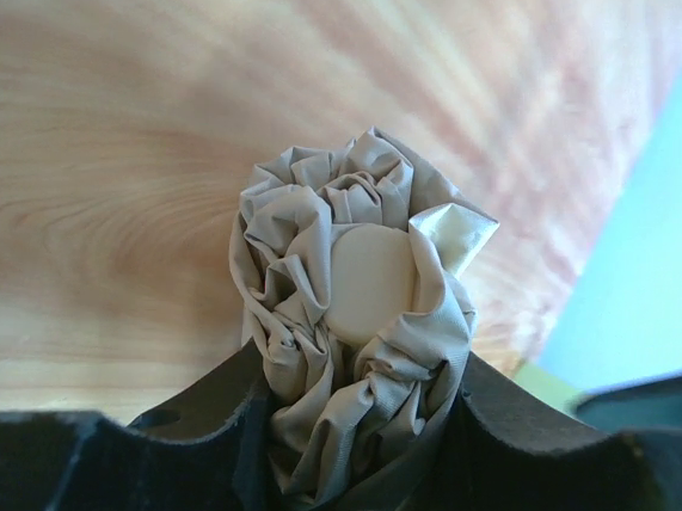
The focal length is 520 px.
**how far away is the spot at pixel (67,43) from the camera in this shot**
4.9 inches.

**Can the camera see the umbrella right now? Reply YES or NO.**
YES.

